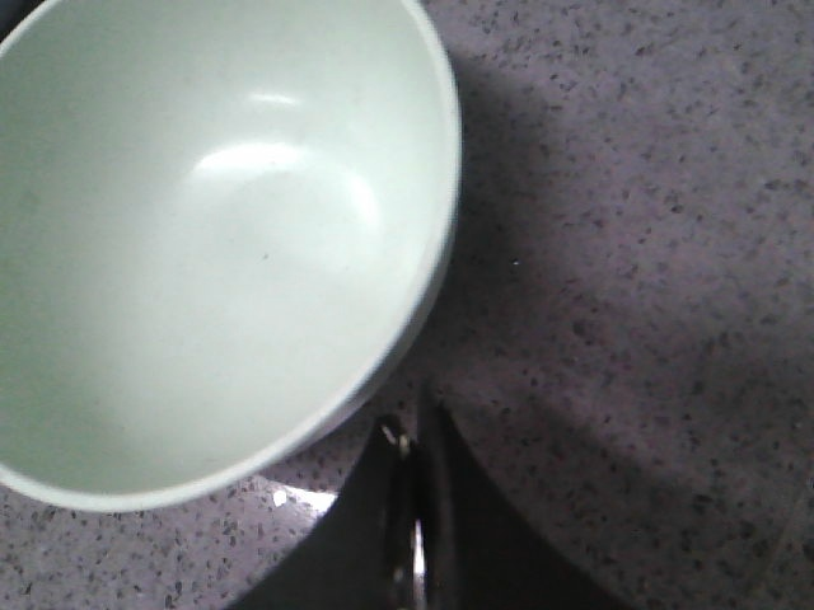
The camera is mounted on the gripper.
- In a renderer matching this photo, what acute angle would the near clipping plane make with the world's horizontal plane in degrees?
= 22
